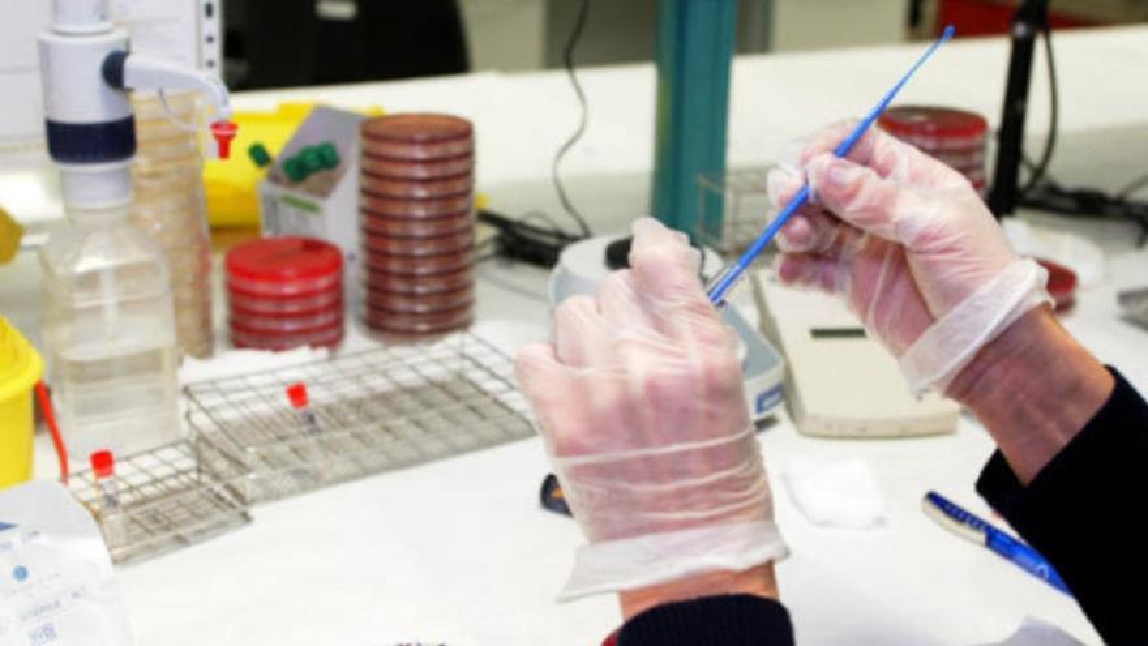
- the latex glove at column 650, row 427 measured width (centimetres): 8.8
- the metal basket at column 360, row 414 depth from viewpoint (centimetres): 119.9
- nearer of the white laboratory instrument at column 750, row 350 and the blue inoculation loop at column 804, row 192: blue inoculation loop
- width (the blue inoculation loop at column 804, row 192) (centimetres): 0.3
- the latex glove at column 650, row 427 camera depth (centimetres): 90.7
